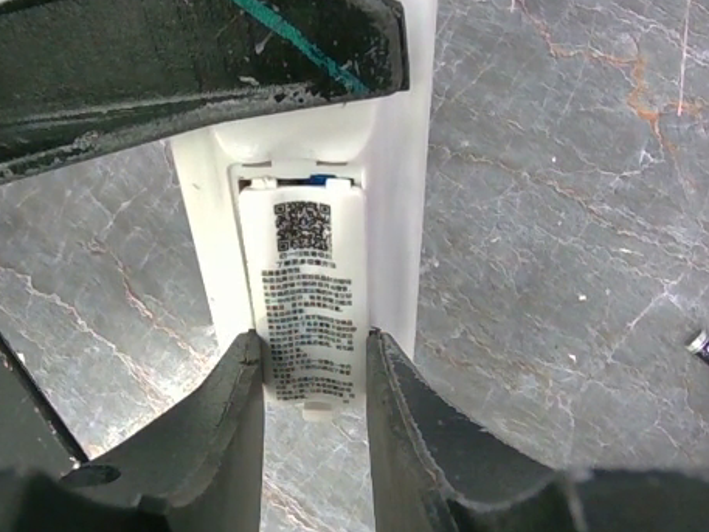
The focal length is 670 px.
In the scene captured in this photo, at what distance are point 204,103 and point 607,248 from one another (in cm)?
23.7

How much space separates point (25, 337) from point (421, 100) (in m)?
0.276

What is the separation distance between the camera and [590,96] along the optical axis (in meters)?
0.307

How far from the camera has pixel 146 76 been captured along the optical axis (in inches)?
3.82

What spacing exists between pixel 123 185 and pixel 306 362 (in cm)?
21.9

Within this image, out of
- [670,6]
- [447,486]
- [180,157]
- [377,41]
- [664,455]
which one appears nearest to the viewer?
[447,486]

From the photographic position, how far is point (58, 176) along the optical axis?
1.098 ft

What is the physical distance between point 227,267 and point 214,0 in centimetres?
6.2

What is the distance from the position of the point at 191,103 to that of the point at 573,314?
0.231 metres

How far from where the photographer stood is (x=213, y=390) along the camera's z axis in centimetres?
10.6

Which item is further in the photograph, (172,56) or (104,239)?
(104,239)

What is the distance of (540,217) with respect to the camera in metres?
0.301

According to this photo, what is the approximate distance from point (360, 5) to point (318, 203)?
4.2 centimetres

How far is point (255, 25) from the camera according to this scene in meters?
0.092

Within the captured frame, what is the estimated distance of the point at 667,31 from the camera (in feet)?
1.011

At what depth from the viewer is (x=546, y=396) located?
0.288 meters

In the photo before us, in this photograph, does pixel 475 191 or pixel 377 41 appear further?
pixel 475 191

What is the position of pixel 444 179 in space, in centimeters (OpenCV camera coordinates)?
(4.1, -4.0, 30.9)

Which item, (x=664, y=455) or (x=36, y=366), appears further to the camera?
(x=36, y=366)

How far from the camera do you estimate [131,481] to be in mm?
69

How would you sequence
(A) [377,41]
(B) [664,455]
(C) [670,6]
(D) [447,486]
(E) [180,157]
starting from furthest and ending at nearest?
(C) [670,6] > (B) [664,455] > (E) [180,157] > (A) [377,41] > (D) [447,486]

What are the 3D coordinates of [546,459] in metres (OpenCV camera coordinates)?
(0.080, 0.081, 0.284)

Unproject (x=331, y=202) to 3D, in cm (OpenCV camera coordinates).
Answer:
(-0.4, -1.2, 12.5)
